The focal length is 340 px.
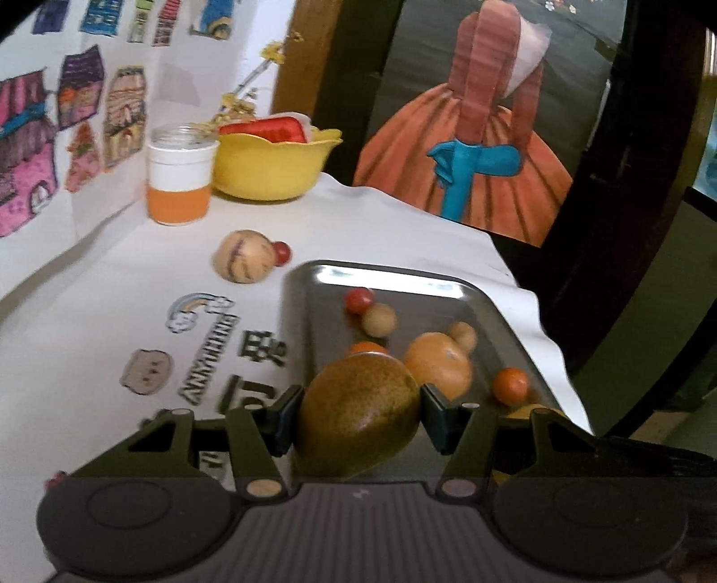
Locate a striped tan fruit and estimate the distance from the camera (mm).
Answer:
(244, 263), 260 mm

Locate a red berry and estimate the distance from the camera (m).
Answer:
[282,251], 0.305 m

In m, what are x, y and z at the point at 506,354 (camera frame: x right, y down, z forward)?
(0.131, 0.039, 0.279)

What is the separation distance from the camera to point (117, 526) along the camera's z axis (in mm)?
39

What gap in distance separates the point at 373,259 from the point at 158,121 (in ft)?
1.01

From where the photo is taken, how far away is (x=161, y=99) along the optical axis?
269 mm

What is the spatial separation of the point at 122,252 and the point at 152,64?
20.5 centimetres

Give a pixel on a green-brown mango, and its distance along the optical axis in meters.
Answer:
(358, 412), 0.114 meters

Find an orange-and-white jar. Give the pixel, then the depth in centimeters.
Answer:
(181, 175), 29.4 centimeters

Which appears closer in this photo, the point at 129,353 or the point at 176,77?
the point at 129,353

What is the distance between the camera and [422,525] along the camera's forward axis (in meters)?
0.05

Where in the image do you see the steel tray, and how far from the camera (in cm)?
(403,276), 32.9 cm

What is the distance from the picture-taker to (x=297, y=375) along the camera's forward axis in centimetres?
20.0

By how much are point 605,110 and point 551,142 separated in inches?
9.14

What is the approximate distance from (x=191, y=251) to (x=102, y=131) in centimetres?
15.6

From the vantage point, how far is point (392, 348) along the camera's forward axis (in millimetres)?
261

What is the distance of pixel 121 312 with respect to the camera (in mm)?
210

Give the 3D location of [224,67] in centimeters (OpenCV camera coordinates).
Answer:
(-21.3, -38.1, 38.1)

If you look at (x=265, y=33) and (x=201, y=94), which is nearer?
(x=201, y=94)

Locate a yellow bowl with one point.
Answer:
(273,165)

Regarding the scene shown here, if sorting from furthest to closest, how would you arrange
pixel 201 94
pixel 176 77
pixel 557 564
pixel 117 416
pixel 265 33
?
1. pixel 265 33
2. pixel 201 94
3. pixel 176 77
4. pixel 117 416
5. pixel 557 564

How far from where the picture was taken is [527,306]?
0.37 meters

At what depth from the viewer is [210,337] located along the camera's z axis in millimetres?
221
